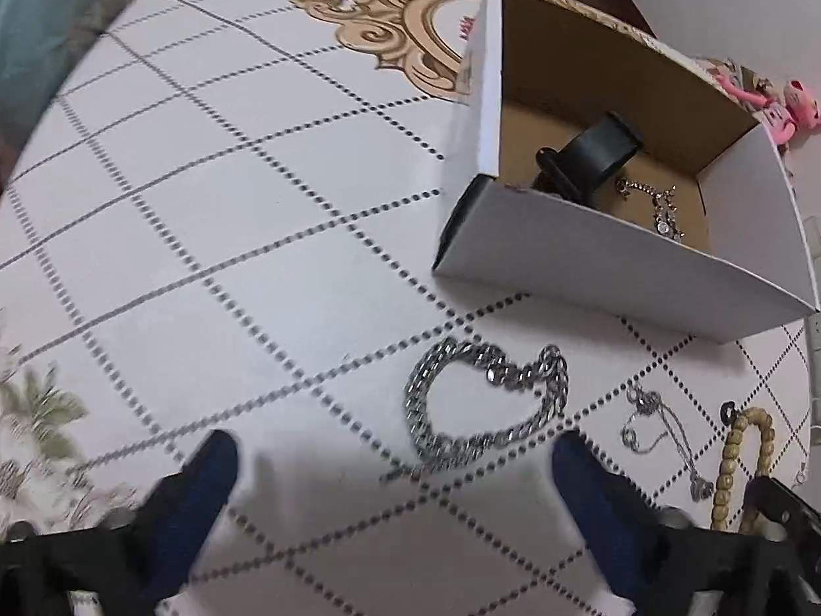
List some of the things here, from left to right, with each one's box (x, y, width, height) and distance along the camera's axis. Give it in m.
- silver chain bracelet: [384, 336, 184, 145], 0.145 m
- silver charm bracelet: [615, 175, 69, 68], 0.186 m
- silver charm bracelet: [620, 384, 94, 118], 0.160 m

